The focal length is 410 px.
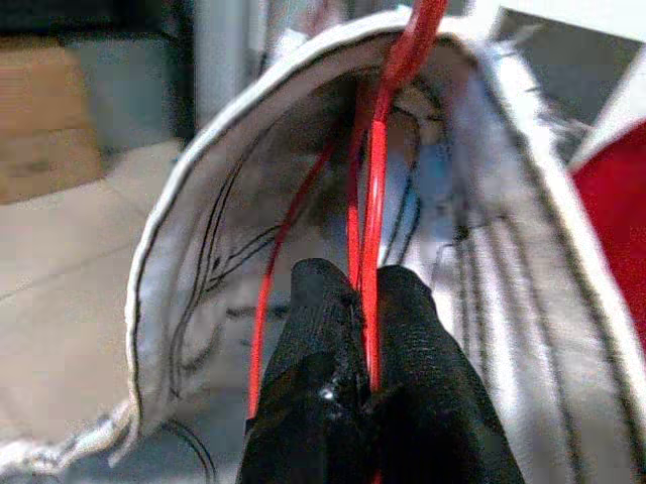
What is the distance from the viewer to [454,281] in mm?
108

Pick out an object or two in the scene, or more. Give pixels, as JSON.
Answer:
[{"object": "red hanger", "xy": [375, 182]}]

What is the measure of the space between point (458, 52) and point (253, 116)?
0.038 metres

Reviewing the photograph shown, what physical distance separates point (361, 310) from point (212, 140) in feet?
0.136

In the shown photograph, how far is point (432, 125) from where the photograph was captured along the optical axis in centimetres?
9.6

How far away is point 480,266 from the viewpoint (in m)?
0.097

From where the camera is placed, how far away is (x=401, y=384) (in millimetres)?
63

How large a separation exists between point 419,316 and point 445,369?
11mm

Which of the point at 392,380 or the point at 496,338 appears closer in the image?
the point at 392,380

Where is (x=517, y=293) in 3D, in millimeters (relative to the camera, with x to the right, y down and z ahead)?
(41, 11, 84)

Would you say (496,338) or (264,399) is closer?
(264,399)

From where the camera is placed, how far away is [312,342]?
6.3 cm

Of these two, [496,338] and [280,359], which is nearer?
[280,359]

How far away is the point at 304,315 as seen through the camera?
6.9 centimetres

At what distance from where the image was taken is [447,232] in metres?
0.113

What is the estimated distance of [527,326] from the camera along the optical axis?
8.2 centimetres

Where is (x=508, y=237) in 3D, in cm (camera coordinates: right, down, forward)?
(3.9, -0.1, 8.5)
